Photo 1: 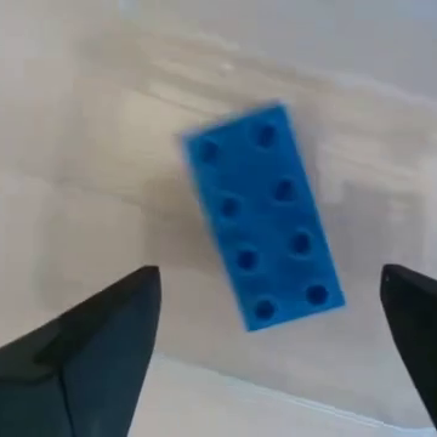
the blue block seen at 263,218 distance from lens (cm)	11
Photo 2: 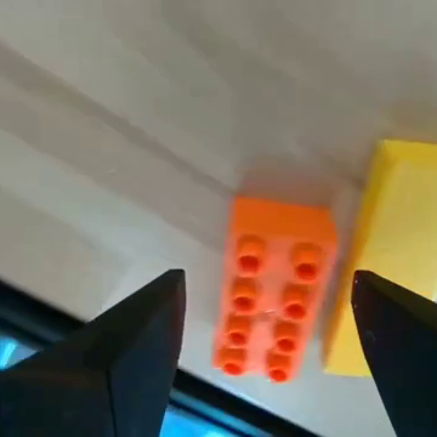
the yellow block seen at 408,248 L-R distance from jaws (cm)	4 right
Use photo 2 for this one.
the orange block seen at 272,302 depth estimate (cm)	11
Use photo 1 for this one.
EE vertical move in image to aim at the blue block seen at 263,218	up
